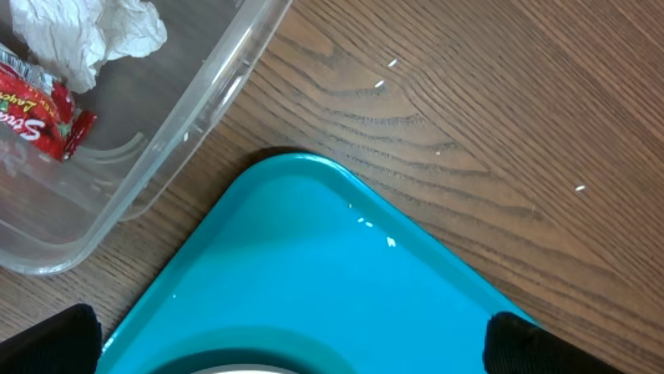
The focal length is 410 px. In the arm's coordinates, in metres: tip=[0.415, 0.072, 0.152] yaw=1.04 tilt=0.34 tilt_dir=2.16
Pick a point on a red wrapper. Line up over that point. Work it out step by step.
Red wrapper: at (9, 85)
Going straight down, the gripper lands at: (253, 202)
Error right in the picture ≈ -0.117 m
Error up in the picture ≈ 0.065 m
Picture right, in the arm's axes = (cos(yaw), sin(yaw)) = (cos(1.04), sin(1.04)) = (0.506, 0.862)
Picture up, in the arm's axes = (-sin(yaw), cos(yaw)) = (-0.862, 0.506)
Move = error right * picture right + error up * picture up = -0.117 * (0.506, 0.862) + 0.065 * (-0.862, 0.506) = (-0.115, -0.068) m
Goal = tip + move = (0.415, 0.072) + (-0.115, -0.068) = (0.300, 0.004) m
Length of the move = sqrt((-0.115)^2 + (-0.068)^2) = 0.134 m
Lined up before the move (within 0.02 m)? 0.134 >= 0.02, so no
